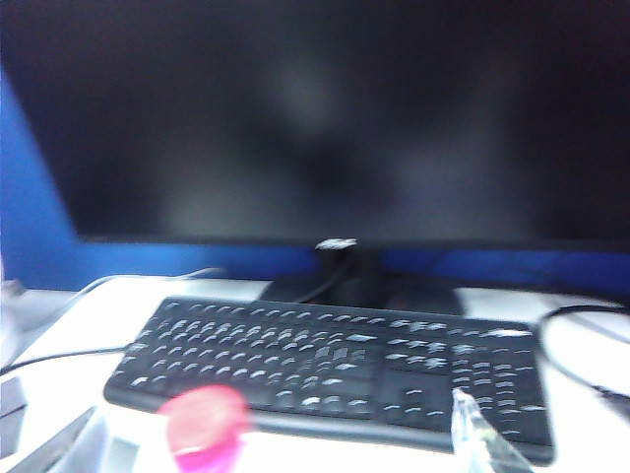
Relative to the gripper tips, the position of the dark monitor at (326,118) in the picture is higher.
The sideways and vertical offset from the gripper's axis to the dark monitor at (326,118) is 0.007 meters right and 0.036 meters down.
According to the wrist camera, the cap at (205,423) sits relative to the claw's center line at 0.069 meters down.
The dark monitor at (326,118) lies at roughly 0.389 meters from the camera.
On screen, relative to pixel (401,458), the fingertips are higher.
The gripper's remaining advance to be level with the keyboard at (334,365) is 0.259 meters.
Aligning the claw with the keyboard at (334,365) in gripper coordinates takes 0.017 meters right and 0.271 meters down.
